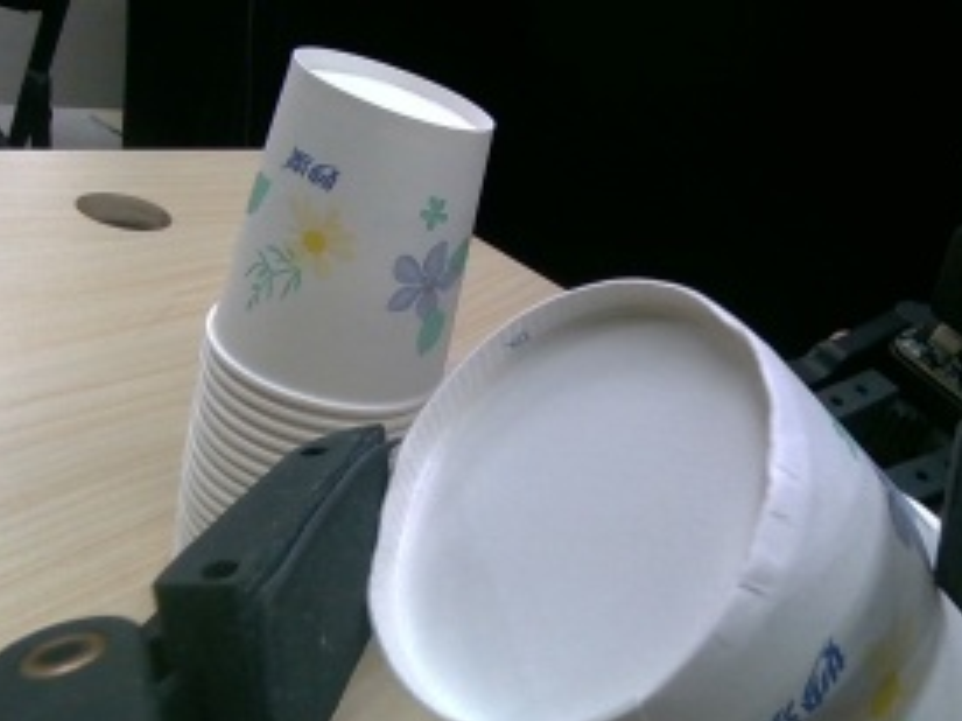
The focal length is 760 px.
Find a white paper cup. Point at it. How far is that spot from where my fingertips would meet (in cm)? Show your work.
Where the fingertips would meet: pixel (659, 470), depth ≈ 11.4 cm
White paper cup: pixel (341, 295), depth ≈ 19.7 cm
Forward = object depth - fingertip depth = 19.7 - 11.4 = 8.3 cm
Right of the fingertips ≈ -7.5 cm
Down from the fingertips ≈ -4.0 cm
Total distance = sqrt(forward^2 + right^2 + down^2) = sqrt(8.3^2 + (-7.5)^2 + (-4.0)^2) = 11.9 cm
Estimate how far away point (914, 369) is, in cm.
20.0
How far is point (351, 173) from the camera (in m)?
0.185
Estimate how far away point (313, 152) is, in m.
0.184
